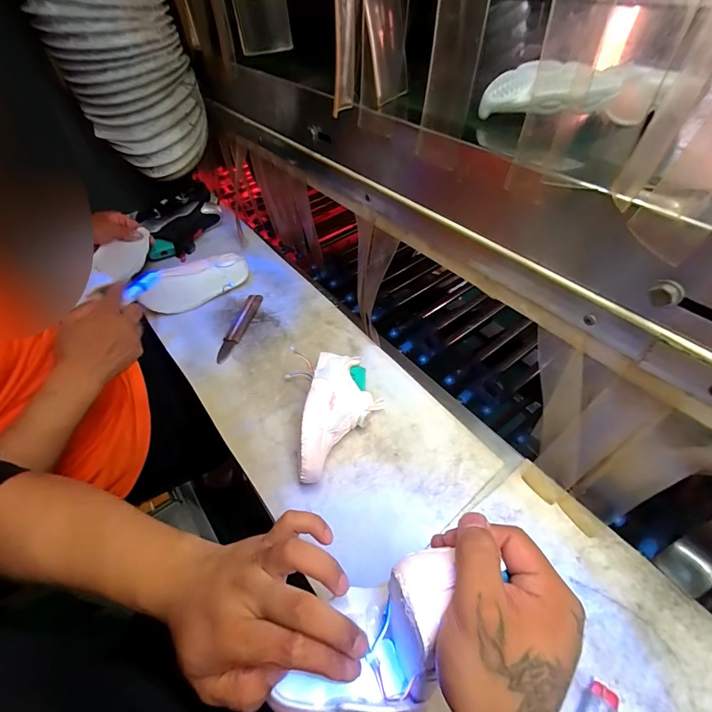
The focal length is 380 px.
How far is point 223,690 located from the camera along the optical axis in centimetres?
25.0

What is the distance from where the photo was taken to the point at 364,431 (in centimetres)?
51.2

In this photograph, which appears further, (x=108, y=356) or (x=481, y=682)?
(x=108, y=356)

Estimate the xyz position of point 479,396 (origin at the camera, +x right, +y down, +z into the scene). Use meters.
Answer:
(0.194, 0.063, 0.589)

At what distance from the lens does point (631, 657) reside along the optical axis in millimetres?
345

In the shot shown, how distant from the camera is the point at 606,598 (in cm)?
37.6

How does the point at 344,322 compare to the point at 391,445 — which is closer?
the point at 391,445

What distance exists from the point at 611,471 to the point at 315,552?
0.316 meters

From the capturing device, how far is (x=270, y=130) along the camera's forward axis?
647 mm

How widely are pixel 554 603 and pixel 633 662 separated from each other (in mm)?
236

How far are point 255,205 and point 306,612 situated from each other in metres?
1.023

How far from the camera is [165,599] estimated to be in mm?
289

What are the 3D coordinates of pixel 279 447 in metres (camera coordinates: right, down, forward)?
(-0.104, 0.123, 0.507)

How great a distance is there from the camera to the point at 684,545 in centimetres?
39.3

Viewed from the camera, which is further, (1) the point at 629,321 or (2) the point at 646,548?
(2) the point at 646,548

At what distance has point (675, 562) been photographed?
0.392 metres

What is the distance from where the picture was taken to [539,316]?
1.235 feet

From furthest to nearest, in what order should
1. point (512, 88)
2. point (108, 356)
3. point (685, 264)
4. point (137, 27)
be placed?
point (137, 27) → point (108, 356) → point (685, 264) → point (512, 88)

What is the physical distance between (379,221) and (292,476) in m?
0.353

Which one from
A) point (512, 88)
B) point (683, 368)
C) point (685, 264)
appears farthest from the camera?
point (685, 264)

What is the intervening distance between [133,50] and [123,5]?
0.054 meters

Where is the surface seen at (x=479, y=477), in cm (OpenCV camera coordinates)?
(15.1, 15.0, 46.2)

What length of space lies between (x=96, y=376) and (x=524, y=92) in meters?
0.578
